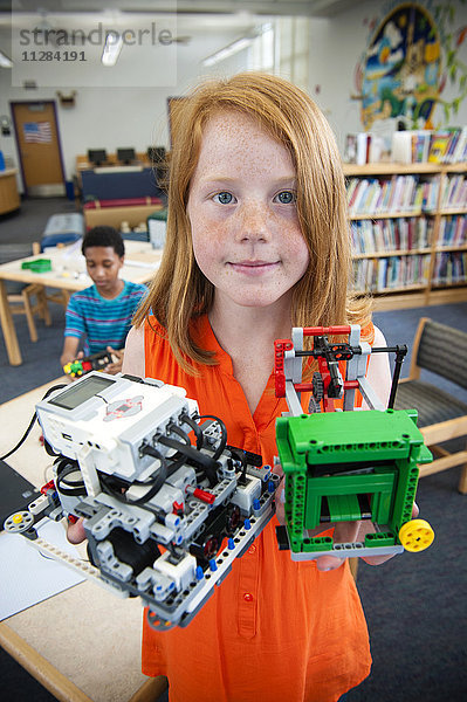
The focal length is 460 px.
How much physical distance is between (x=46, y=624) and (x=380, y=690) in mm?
1335

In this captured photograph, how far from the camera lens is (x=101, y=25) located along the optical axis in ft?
32.2

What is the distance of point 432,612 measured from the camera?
6.75 feet

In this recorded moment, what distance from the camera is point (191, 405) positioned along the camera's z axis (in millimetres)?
759

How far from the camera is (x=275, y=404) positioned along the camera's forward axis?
98 centimetres

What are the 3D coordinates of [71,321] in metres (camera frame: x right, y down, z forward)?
(-0.98, -0.18, 2.83)

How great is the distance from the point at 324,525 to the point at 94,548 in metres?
0.35

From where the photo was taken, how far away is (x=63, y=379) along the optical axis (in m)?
2.32

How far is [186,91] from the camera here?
973 mm

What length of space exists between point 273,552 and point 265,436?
0.76 feet

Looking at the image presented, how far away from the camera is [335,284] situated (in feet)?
3.16

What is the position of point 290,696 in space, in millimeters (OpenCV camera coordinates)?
(125, 754, 1013)

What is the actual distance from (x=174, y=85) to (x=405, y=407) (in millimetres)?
13255

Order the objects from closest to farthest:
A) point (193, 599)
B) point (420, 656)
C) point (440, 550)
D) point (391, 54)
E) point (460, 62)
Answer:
point (193, 599), point (420, 656), point (440, 550), point (460, 62), point (391, 54)

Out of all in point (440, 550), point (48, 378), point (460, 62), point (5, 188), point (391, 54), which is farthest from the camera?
point (5, 188)

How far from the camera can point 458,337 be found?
258 cm

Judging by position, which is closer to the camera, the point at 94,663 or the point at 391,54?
the point at 94,663

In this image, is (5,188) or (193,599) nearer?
(193,599)

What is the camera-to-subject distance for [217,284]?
2.77 ft

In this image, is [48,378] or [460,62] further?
[460,62]

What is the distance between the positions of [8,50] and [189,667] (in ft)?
49.2

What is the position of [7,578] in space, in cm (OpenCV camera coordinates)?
(-63, 64, 130)

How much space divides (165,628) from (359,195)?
14.9 ft
